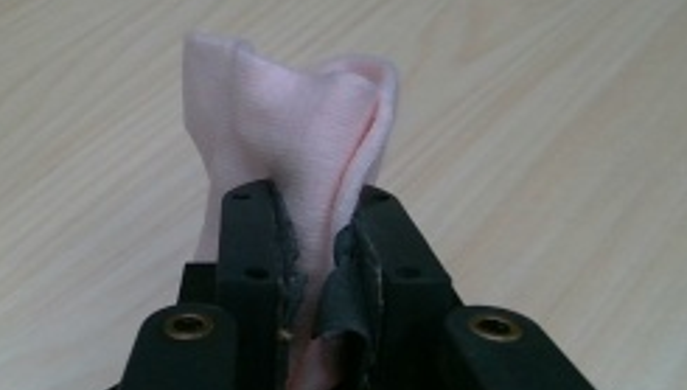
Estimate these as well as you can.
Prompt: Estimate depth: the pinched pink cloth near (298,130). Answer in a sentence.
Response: The estimated depth of the pinched pink cloth near (298,130) from the camera is 3.8 inches.

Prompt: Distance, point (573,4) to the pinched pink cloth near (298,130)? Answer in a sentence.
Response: The segment joining point (573,4) and the pinched pink cloth near (298,130) has a length of 10.8 inches.

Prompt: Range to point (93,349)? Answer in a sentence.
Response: From the viewpoint of this photo, point (93,349) is 7.7 inches away.

